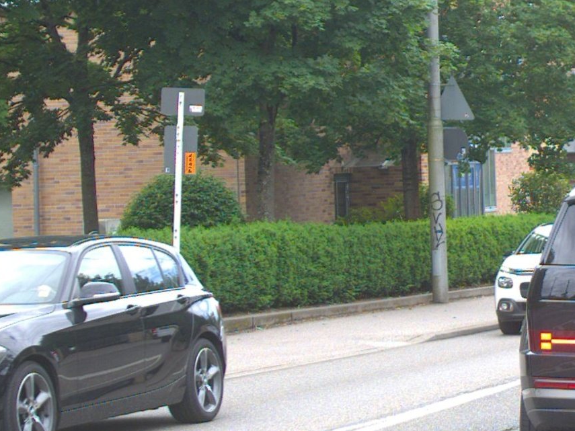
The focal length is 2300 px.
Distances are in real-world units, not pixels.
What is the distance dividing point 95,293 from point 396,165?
40.7m

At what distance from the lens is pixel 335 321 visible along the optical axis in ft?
110

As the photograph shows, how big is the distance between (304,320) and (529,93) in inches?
716

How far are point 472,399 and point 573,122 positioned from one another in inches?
1288

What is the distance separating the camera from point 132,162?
174 feet

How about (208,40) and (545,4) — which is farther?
(545,4)

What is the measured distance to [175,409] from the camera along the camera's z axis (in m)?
16.3

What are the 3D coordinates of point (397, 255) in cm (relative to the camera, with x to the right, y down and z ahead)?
(180, 66, 3778)

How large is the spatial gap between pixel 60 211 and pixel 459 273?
1676cm

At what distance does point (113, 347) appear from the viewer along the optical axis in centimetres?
1533

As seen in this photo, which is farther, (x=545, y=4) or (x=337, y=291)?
(x=545, y=4)

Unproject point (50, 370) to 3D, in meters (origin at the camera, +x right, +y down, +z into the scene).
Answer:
(-1.49, 0.97, 14.57)

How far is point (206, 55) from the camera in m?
36.3

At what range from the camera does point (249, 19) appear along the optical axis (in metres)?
36.1

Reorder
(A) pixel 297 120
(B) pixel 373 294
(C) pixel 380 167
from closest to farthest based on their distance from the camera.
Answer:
(B) pixel 373 294 < (A) pixel 297 120 < (C) pixel 380 167

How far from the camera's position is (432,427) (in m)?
16.2

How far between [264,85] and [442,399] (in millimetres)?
17467

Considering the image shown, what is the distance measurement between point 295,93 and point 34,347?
21.8 metres

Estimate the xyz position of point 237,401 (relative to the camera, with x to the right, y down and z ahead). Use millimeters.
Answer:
(-377, 1379, 17159)

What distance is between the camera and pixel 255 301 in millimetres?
31873

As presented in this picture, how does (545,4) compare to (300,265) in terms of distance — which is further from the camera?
(545,4)

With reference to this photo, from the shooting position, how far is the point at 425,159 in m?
51.6

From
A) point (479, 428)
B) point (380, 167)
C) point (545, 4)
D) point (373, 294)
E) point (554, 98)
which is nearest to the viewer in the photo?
point (479, 428)
